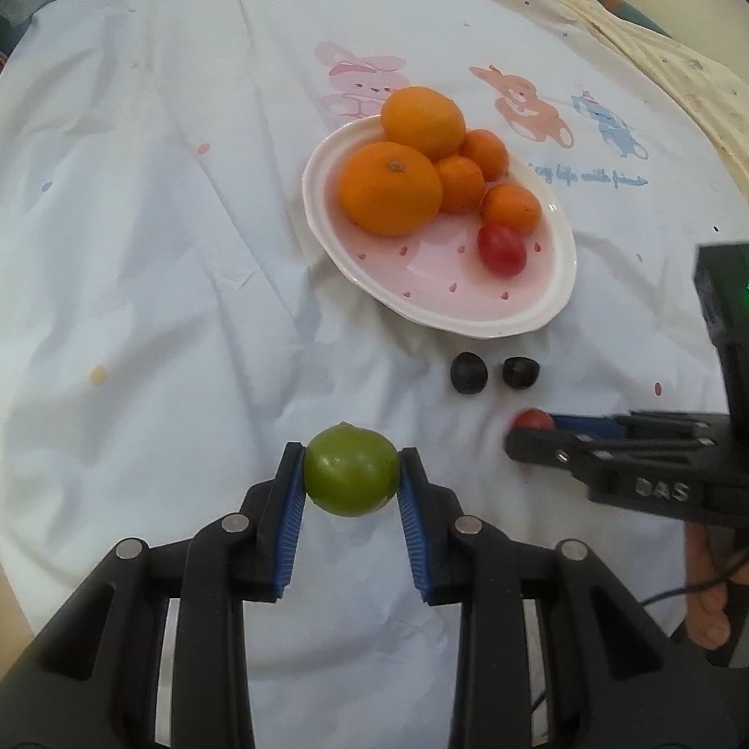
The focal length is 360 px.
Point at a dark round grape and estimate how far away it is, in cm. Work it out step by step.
Position in the image: (468, 369)
Edges: (469, 352), (469, 394)
Size in pixels = 394 - 352 = 42 px
Real size: about 2.4 cm
Depth = focal length * real size / size in pixels = 360 * 2.4 / 42 = 20.6 cm
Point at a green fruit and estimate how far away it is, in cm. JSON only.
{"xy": [349, 464], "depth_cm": 10.6}
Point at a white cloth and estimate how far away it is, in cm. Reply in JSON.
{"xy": [129, 222], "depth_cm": 17.4}
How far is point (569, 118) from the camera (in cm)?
28.4
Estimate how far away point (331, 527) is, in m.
0.16
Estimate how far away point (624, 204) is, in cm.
26.2
